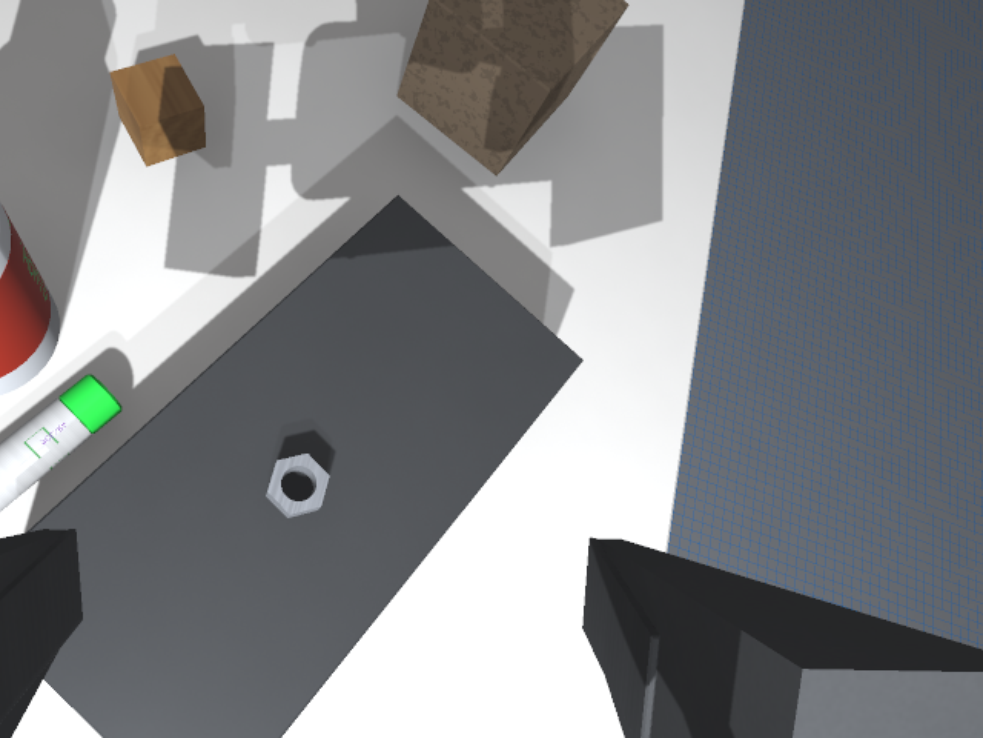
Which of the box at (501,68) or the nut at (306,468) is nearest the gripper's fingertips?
Checking the box at (501,68) against the nut at (306,468), the one nearer my gripper is the nut.
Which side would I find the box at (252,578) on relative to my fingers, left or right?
Relative to the gripper, the box at (252,578) is on the left.
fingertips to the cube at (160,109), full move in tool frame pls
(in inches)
The TCP reaches the cube at (160,109) after a tool-frame translation of 3.0 inches to the left, 4.1 inches up and 6.3 inches forward.
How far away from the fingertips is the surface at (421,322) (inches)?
The surface at (421,322) lies roughly 4.9 inches from the fingertips.
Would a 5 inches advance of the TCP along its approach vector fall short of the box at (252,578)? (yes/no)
No.
